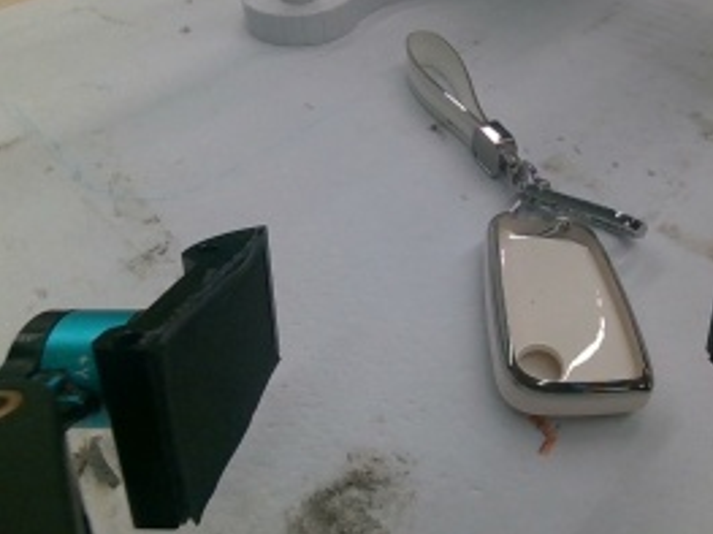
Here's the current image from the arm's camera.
### What's the camera's distance to the spot at pixel [367, 196]?
1. 21.8 cm 2. 31.8 cm
1

### Give an estimate of the distance between the spot at pixel [413, 361] and the spot at pixel [367, 196].
1. 7.3 cm 2. 3.6 cm 3. 14.6 cm
1

### Tell me the distance from the viewpoint to the spot at pixel [443, 272].
1. 34.8 cm 2. 5.8 cm 3. 19.1 cm 4. 10.5 cm
3

### Is it the case that the spot at pixel [245, 399] is closer to the camera than the spot at pixel [643, 20]?
1. No 2. Yes
2

### How much more distant from the viewpoint is the spot at pixel [592, 256] than the spot at pixel [245, 299]?
1. 7.9 cm 2. 4.7 cm 3. 2.7 cm 4. 1.6 cm
1

